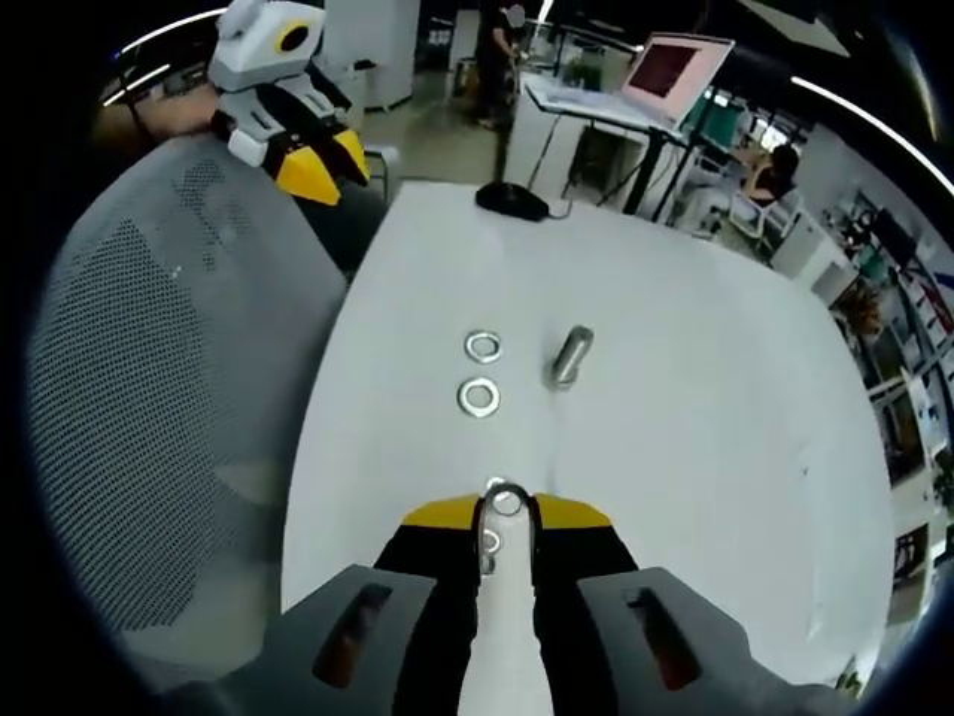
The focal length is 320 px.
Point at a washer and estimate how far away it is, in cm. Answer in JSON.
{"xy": [479, 410], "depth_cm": 25.9}
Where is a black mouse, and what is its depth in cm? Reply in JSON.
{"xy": [501, 197], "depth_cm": 41.7}
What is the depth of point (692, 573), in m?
0.192
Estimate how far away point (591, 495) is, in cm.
23.0
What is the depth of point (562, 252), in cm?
39.9
